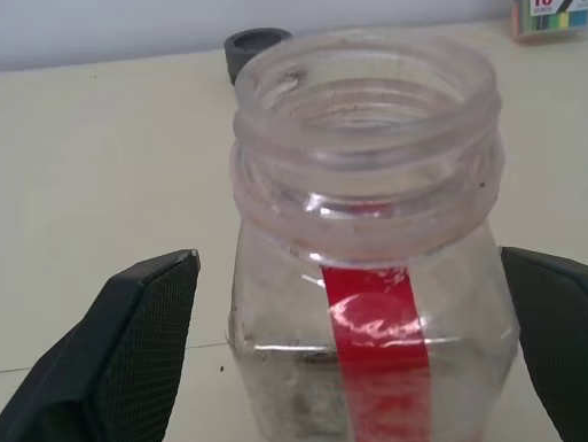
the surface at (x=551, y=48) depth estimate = 44 cm
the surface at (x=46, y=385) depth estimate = 6 cm
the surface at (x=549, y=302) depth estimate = 8 cm
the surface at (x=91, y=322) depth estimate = 7 cm
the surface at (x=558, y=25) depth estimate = 43 cm
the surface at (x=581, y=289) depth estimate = 7 cm
